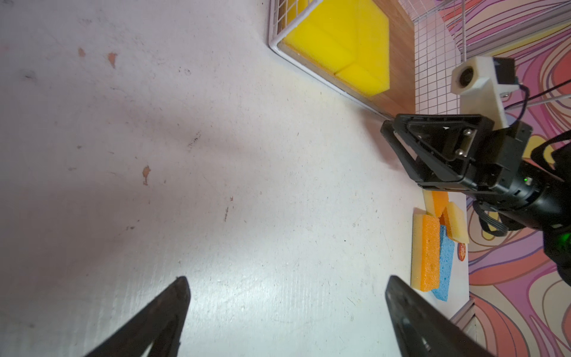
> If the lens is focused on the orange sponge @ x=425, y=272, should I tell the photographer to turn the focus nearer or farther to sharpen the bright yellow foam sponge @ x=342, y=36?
Nearer.
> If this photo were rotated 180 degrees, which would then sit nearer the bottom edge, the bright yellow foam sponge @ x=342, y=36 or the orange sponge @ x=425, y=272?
The bright yellow foam sponge.
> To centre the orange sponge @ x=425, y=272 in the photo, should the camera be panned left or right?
Right.
